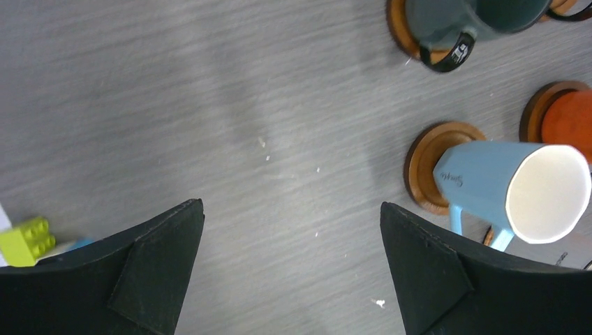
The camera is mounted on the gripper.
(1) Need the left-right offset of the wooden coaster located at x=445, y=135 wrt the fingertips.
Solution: Right: 17 cm.
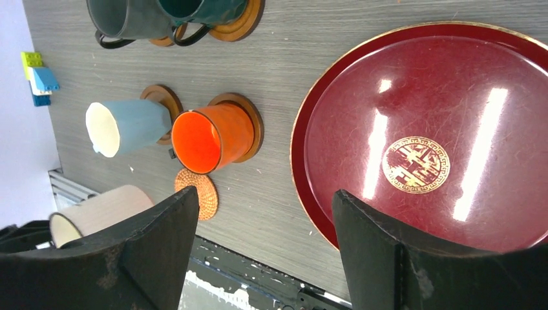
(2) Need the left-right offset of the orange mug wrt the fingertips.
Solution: Left: 6 cm.
